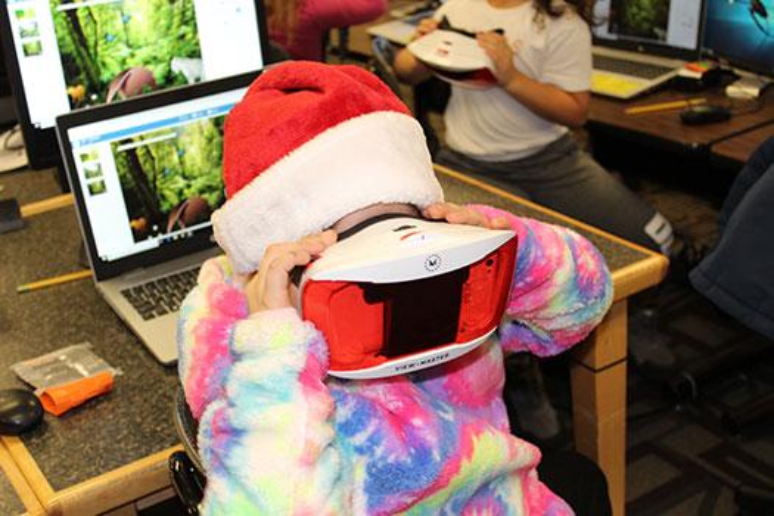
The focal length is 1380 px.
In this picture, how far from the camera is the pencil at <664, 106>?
2351 mm.
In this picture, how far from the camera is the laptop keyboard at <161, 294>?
1675 mm.
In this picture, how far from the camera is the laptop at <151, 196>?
1690 mm.
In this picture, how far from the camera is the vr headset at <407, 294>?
1183 mm.
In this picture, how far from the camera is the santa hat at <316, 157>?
1231 mm.
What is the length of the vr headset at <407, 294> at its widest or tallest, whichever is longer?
189 mm.
